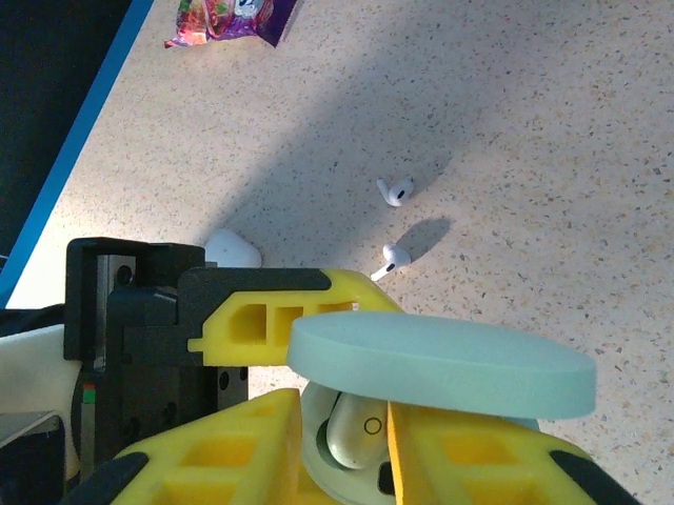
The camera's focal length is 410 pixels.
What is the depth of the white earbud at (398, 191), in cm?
33.1
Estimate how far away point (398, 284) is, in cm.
30.0
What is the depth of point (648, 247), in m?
0.237
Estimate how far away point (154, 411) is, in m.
0.116
